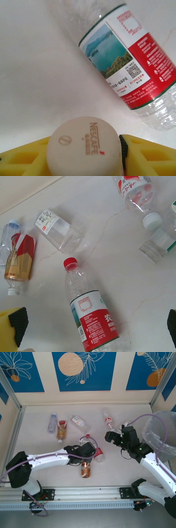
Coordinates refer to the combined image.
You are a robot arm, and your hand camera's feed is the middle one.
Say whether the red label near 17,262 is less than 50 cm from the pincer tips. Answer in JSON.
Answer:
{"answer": true}
